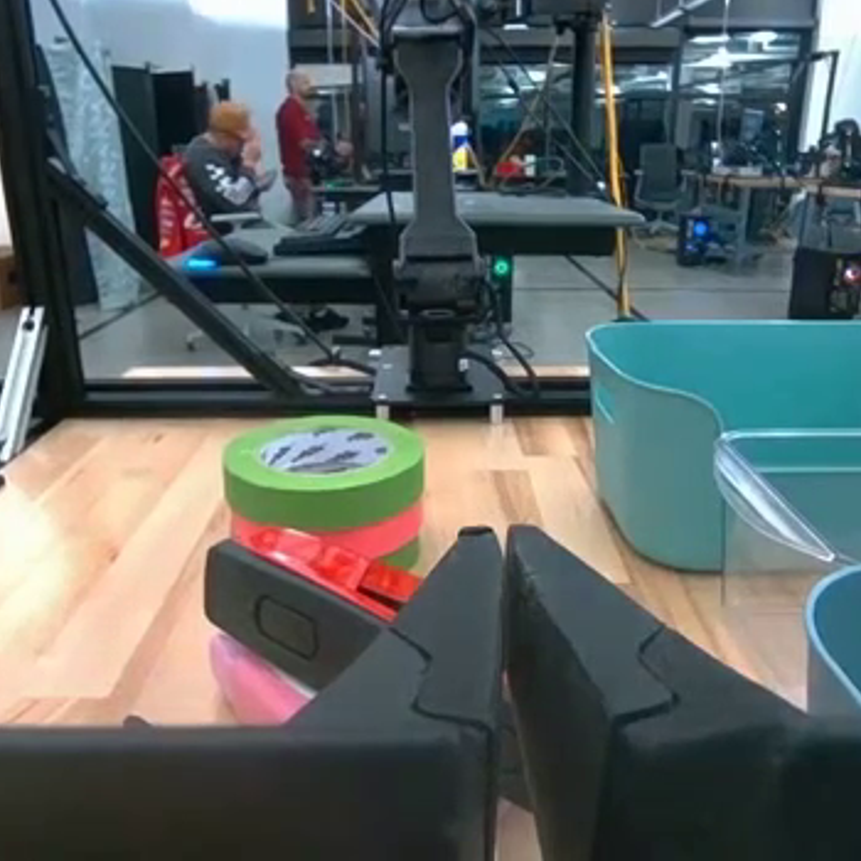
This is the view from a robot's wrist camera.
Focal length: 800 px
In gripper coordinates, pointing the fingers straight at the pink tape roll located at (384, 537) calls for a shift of 4 centimetres to the left and 17 centimetres down.
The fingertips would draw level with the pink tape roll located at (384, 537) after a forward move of 32 centimetres.
